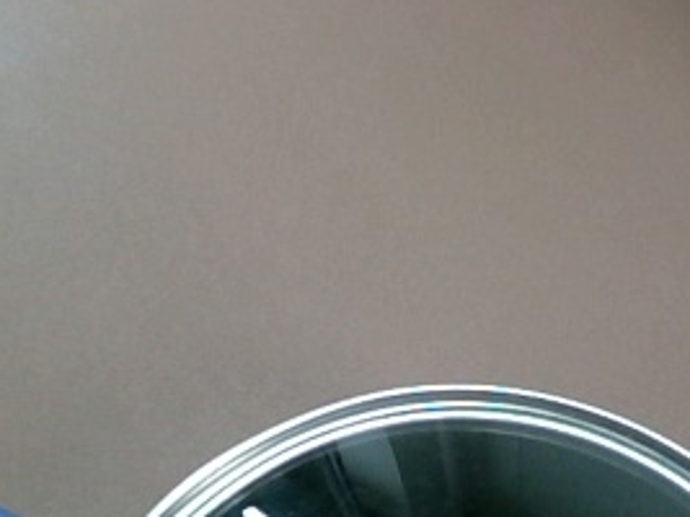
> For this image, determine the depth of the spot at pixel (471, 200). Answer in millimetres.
~376 millimetres
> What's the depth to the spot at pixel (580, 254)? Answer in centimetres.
~36.2 centimetres
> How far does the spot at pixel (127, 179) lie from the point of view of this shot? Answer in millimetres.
~380 millimetres
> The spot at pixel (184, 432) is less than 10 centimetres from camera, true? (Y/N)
N
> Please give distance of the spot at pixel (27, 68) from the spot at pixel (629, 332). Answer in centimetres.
~25.7 centimetres
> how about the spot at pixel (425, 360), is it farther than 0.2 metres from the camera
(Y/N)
Y
